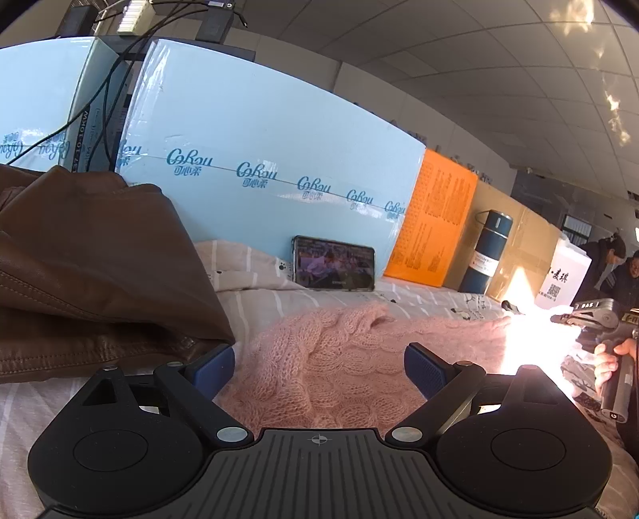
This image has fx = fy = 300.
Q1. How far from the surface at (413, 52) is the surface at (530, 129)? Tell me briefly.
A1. Looks like 6.8 feet.

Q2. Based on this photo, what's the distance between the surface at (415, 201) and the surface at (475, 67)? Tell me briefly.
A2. Best guess: 10.3 feet.

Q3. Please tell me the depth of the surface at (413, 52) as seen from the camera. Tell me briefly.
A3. It's roughly 8.5 feet from the lens.

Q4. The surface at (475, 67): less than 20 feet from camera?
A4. Yes.

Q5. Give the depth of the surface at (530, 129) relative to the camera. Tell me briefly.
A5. 10.2 feet, roughly.

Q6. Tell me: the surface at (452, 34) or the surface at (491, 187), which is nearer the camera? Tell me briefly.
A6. The surface at (491, 187).

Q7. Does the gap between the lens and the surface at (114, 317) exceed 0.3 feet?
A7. Yes.

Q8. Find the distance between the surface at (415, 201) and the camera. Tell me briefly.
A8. It's 1.9 feet away.

